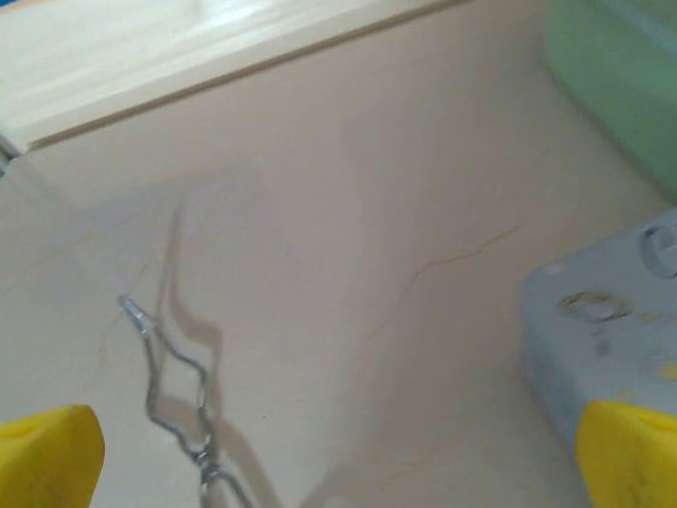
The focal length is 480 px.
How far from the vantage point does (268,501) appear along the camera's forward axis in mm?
239

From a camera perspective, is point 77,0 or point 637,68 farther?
point 77,0

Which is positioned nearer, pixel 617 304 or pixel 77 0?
pixel 617 304

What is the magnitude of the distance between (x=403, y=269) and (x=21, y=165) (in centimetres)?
46.4

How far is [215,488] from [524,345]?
0.173 meters

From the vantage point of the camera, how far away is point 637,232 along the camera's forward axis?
0.620ft

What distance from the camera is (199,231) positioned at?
0.373 meters

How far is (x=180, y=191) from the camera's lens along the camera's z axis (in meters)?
0.410

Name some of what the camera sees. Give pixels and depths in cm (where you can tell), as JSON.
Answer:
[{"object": "table", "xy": [365, 204], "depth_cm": 34.2}, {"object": "twisted wire", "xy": [171, 373]}]

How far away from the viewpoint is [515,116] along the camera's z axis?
1.158ft

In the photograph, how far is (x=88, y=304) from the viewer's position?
35.8cm

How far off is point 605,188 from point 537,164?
4.5cm

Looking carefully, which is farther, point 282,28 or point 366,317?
point 282,28

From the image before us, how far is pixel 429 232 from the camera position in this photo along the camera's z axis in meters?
0.311

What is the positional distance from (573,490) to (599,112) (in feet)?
0.780

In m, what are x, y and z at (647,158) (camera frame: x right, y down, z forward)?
(0.184, -0.057, 0.284)

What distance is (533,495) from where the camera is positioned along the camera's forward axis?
21.1cm

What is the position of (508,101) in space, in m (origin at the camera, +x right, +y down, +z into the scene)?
(0.131, -0.117, 0.365)
